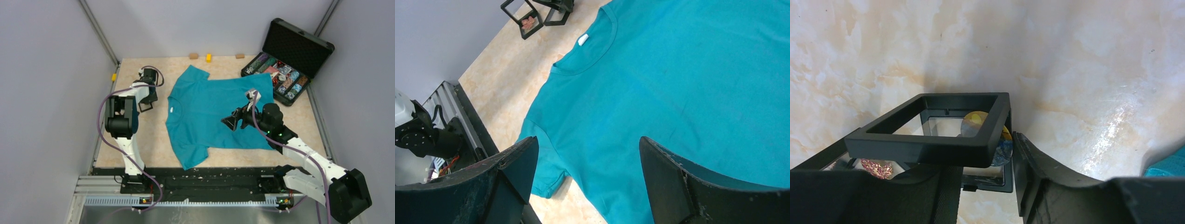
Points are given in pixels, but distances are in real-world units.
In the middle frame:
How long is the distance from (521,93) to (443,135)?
19.1 cm

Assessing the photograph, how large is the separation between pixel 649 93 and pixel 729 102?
11.2cm

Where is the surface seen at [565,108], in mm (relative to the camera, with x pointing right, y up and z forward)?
(-53, 9, 394)

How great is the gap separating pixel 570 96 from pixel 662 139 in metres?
0.193

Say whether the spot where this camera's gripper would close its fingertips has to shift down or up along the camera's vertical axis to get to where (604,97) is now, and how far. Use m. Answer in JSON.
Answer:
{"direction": "up", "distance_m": 0.050}

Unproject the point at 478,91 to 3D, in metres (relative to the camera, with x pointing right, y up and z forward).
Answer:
(-0.321, 0.061, 0.563)

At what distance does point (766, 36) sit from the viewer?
0.941 ft

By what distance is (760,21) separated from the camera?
0.299 metres

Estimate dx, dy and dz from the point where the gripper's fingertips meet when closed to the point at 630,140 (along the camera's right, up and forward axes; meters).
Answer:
(0.064, -0.022, 0.166)

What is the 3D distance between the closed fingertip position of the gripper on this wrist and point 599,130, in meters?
0.197

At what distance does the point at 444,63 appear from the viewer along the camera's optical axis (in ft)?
2.141

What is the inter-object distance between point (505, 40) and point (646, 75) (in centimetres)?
46.5

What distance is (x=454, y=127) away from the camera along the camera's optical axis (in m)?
0.524

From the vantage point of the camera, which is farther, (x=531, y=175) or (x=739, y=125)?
(x=739, y=125)

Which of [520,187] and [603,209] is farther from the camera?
[603,209]

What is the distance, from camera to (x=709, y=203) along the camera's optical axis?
0.203 feet

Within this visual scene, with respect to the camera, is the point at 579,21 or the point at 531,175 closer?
the point at 531,175

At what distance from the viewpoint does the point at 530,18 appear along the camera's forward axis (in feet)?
1.876

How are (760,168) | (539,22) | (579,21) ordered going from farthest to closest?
(539,22) > (579,21) > (760,168)

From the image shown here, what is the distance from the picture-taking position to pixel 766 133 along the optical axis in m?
0.244

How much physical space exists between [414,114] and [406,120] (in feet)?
0.055

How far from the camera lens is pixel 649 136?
30.5cm

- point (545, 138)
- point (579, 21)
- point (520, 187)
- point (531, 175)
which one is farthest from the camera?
point (579, 21)

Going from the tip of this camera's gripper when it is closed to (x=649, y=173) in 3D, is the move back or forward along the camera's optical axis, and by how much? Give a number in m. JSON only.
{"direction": "back", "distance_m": 0.024}

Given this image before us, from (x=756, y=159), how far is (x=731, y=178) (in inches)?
8.60

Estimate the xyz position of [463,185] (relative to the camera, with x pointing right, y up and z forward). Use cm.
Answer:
(-4.2, -2.3, 6.5)

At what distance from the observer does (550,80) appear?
439 mm
